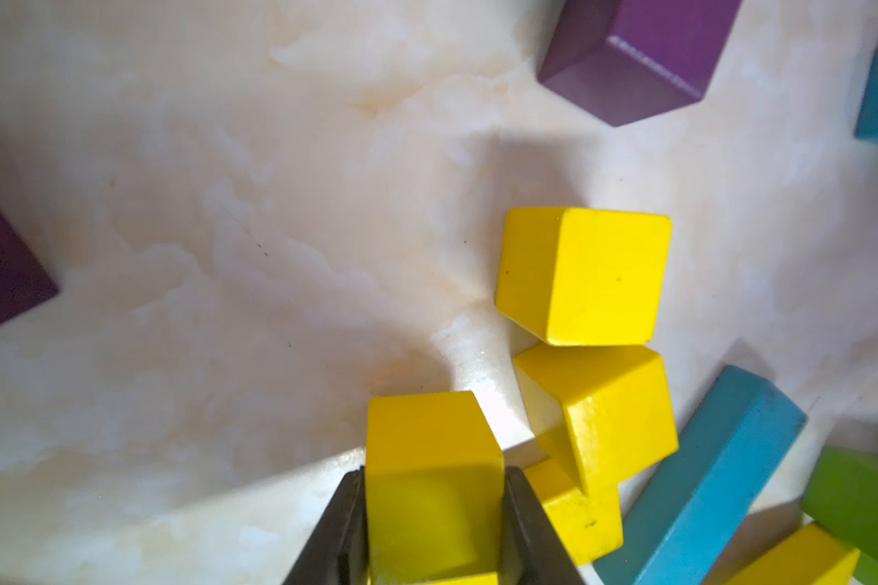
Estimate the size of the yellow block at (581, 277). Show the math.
Real size ≈ 3.0 cm
Opposite edges: (575, 344), (588, 209)
Apparent size = √((588 - 575)² + (344 - 209)²) = 136 px
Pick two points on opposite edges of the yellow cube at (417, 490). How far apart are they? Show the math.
Real size ≈ 3.1 cm
Opposite edges: (366, 494), (503, 485)
Apparent size = √((503 - 366)² + (494 - 485)²) = 137 px
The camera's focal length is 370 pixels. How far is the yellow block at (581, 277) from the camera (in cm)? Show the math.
Depth = focal length · real size / apparent size = 370 · 3.0 / 136 = 8.2 cm
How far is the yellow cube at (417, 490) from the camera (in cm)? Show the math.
Depth = focal length · real size / apparent size = 370 · 3.1 / 137 = 8.4 cm
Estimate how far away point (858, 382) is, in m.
0.160
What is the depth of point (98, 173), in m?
0.084
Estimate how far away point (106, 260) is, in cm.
8.7
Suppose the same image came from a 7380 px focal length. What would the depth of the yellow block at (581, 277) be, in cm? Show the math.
Depth = focal length · real size / apparent size = 7380 · 3.0 / 136 = 162.8 cm
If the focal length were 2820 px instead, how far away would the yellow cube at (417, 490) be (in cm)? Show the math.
Depth = focal length · real size / apparent size = 2820 · 3.1 / 137 = 63.8 cm
